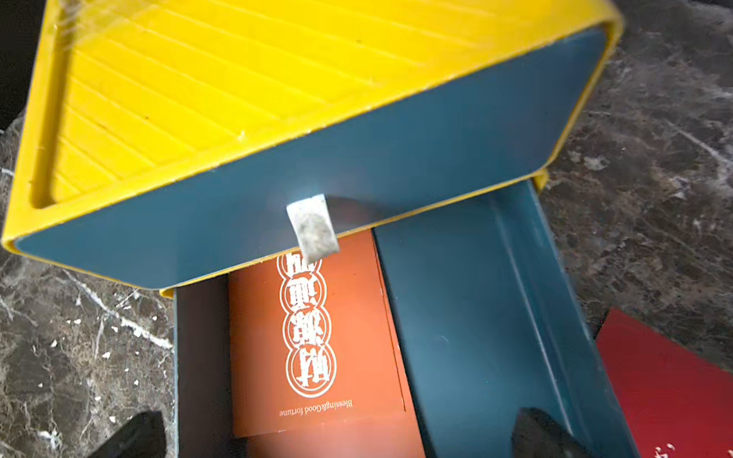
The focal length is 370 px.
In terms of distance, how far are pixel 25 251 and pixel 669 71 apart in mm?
438

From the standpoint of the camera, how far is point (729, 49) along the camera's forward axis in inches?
12.83

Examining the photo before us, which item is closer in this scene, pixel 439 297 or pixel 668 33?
pixel 439 297

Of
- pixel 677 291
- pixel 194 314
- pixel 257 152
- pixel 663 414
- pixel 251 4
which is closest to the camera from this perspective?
pixel 257 152

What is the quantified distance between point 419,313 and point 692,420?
0.592ft

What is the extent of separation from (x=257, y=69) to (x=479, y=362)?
177 millimetres

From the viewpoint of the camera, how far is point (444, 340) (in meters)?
0.218

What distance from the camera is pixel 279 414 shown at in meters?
0.213

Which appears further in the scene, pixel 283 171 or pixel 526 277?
pixel 526 277

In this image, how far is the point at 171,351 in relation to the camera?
325mm

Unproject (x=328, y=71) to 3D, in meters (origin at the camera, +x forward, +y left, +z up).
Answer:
(0.109, 0.012, 0.043)

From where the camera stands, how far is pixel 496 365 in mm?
209

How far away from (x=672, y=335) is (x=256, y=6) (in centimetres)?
30.9

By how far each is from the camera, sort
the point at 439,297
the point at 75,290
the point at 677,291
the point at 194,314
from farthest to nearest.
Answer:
the point at 75,290 → the point at 677,291 → the point at 439,297 → the point at 194,314

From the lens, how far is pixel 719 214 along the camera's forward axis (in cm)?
28.8

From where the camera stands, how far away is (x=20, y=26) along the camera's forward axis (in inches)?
18.66

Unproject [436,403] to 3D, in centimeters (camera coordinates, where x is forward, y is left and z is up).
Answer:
(21.0, -3.6, -8.7)

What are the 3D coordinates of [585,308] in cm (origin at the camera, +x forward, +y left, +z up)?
(28.3, -15.3, -5.2)

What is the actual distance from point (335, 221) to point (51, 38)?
0.132 m

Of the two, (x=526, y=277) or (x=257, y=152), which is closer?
(x=257, y=152)

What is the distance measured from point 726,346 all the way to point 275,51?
31.8 cm

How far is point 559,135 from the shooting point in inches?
5.25

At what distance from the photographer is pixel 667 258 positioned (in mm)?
285
